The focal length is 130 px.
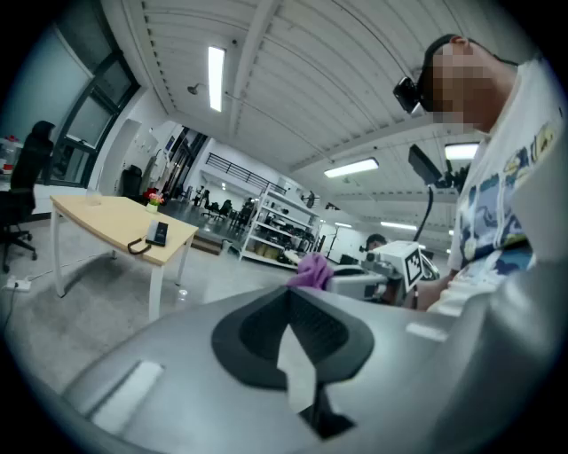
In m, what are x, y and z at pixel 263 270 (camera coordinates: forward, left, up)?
(2.968, 0.517, -1.091)

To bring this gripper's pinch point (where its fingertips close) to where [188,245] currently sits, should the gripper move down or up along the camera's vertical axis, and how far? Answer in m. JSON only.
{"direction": "down", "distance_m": 0.188}

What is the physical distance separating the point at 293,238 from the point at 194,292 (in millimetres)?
2678

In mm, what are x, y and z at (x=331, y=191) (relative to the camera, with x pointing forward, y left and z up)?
(4250, -1519, 1026)

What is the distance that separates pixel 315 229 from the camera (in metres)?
3.859

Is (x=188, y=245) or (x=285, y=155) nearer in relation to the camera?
(x=188, y=245)

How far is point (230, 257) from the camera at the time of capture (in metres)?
2.883

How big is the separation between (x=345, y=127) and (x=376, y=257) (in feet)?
7.191

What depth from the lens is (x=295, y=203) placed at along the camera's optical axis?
11.034 feet

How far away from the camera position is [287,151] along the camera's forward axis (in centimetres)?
293.7

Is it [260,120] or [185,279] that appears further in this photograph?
[260,120]

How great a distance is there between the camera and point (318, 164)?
9.051 ft

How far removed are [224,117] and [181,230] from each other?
271.8 centimetres

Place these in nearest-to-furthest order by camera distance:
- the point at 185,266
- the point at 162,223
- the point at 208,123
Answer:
the point at 162,223
the point at 185,266
the point at 208,123

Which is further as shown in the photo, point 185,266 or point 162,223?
point 185,266

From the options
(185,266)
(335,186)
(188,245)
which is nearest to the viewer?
(188,245)

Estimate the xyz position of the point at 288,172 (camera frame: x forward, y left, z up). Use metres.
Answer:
(3.672, -0.093, 1.437)

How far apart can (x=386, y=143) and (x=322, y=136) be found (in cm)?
105.0

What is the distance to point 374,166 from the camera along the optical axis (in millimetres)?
1692

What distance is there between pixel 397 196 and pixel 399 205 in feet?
1.551

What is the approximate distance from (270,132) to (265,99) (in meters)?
0.815

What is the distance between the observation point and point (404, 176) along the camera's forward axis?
195.8 centimetres

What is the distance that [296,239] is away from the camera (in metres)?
3.673

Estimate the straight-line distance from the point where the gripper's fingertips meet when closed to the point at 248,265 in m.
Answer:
3.041

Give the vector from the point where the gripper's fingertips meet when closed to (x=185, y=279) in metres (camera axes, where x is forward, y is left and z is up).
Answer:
(1.284, 1.285, -0.673)

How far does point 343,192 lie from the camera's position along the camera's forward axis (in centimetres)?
396.7

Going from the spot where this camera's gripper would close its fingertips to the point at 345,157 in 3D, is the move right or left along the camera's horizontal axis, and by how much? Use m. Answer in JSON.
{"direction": "right", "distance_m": 1.120}
